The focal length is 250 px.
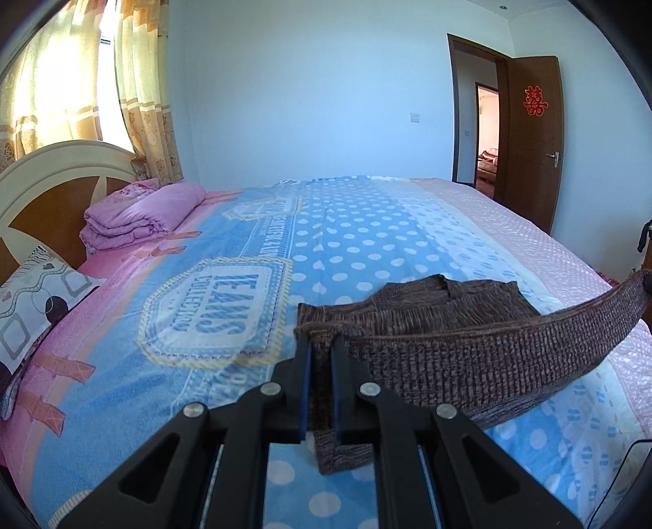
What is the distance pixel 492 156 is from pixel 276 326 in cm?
547.4

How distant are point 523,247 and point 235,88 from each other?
7.788ft

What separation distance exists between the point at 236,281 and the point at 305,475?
0.396 metres

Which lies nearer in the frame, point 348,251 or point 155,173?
point 348,251

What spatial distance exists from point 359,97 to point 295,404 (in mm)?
2364

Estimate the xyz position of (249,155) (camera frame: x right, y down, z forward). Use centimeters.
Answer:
(-62.9, -111.1, 201.7)

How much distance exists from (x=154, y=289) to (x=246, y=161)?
6.261 ft

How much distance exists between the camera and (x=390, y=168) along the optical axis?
209.3 centimetres

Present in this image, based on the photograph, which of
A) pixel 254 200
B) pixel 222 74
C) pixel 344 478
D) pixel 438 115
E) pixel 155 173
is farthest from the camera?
pixel 438 115

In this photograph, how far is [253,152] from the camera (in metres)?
2.006

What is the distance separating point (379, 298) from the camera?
42.4 centimetres

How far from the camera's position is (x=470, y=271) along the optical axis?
47.3cm

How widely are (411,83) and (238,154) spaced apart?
5.700 ft

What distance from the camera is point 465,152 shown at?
3.331 m

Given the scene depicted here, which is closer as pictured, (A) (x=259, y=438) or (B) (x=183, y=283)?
(A) (x=259, y=438)

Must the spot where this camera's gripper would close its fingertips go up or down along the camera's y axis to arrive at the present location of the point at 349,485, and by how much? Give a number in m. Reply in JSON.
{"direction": "down", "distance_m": 0.171}

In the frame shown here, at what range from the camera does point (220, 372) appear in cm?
30.8

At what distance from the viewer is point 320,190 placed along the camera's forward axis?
111.8 cm

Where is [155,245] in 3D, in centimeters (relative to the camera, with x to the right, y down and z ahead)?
(-53.9, -10.5, 69.6)

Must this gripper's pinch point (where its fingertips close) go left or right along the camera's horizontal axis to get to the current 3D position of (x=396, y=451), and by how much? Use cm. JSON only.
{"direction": "right", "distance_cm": 2.0}

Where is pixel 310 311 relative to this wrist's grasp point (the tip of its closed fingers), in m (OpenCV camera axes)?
(-0.013, 0.019, 0.268)

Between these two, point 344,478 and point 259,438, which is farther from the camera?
point 344,478

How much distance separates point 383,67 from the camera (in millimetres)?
1580

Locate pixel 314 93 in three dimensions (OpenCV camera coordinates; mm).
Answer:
(-31, -1601, 1736)

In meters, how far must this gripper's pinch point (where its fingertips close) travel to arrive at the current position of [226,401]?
0.221

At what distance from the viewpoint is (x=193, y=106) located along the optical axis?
171.0 centimetres

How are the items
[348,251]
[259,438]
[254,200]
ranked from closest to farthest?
1. [259,438]
2. [348,251]
3. [254,200]
